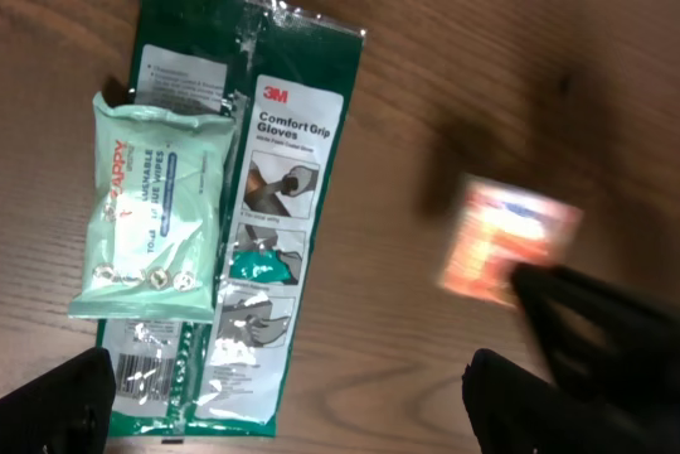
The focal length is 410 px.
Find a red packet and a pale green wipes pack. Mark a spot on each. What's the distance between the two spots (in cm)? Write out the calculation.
Red packet: at (516, 227), depth ≈ 24.1 cm
Pale green wipes pack: at (161, 149), depth ≈ 22.5 cm
Difference in the image plane ≈ 20.9 cm
Depth difference = 24.1 − 22.5 = 1.6 cm
Total distance = √(difference in the image plane² + depth difference²) = √(20.9² + 1.6²) = 21.0 cm
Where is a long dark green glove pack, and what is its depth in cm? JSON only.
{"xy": [251, 61], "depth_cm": 25.0}
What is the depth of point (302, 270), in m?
0.287
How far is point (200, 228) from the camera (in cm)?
24.3
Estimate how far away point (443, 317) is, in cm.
35.4
